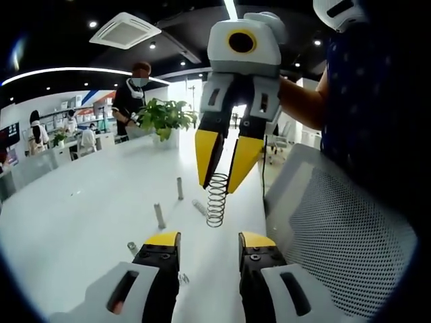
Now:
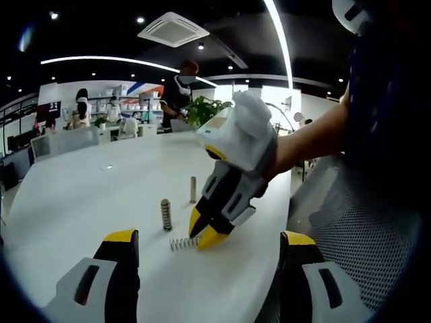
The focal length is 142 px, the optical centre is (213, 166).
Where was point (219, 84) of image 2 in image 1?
[172, 81]
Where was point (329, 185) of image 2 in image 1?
[306, 181]
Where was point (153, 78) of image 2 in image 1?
[106, 84]
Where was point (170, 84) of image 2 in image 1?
[123, 88]
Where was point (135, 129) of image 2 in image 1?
[93, 141]
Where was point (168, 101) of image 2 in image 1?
[119, 108]
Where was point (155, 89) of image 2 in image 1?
[109, 96]
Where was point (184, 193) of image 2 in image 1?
[151, 214]
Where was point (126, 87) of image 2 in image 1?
[81, 98]
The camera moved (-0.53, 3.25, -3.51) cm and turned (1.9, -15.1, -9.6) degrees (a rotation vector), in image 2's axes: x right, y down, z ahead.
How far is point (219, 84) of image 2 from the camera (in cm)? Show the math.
Same point in image 1: (172, 81)
Lens distortion: too large to triangulate
Depth by eye ≈ 516.1 cm
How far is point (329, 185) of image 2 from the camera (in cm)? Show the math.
Same point in image 1: (306, 181)
Lens distortion: too large to triangulate
Depth by eye ≈ 20.9 cm
